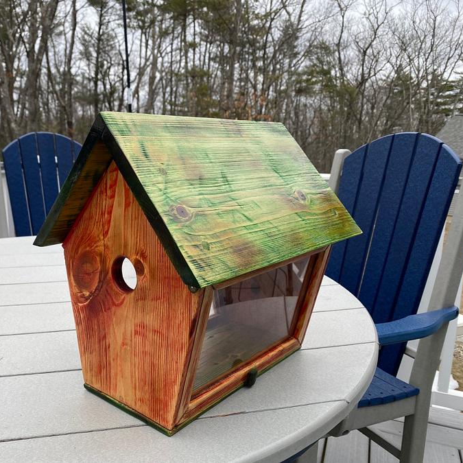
Q1. Tell me the distance from the camera to the green painted roof. Use a full sentence.
A1. Relative to the camera, the green painted roof sits at a depth of 23.7 inches.

Q2. From the camera's point of view, is the chair backrest slat at column 394, row 223 more than 29 inches away?
A2. yes

Q3. Find the distance between the wooden front panel at column 125, row 317 and the camera. Use a full sentence.
A3. The camera's distance to the wooden front panel at column 125, row 317 comes out to 24.7 inches.

Q4. Now find how far the chair backrest slat at column 394, row 223 is from the wooden front panel at column 125, row 317. Use a full sentence.
A4. The Euclidean distance from the wooden front panel at column 125, row 317 to the chair backrest slat at column 394, row 223 measures 33.2 inches.

